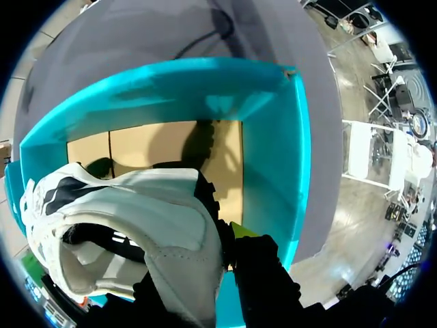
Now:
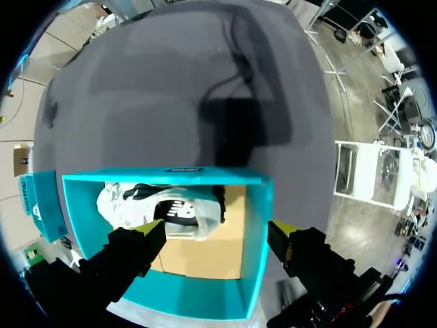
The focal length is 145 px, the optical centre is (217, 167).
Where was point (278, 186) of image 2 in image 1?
hidden
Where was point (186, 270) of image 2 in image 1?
hidden
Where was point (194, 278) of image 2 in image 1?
hidden
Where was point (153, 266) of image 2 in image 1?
hidden
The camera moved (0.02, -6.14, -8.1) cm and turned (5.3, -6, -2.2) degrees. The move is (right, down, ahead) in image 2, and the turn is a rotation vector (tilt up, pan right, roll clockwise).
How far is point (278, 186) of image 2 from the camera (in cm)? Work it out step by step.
Same point in image 1: hidden, so can't triangulate
Depth ≈ 28.3 cm
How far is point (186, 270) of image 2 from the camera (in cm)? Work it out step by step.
Same point in image 1: hidden, so can't triangulate
Depth ≈ 29.9 cm
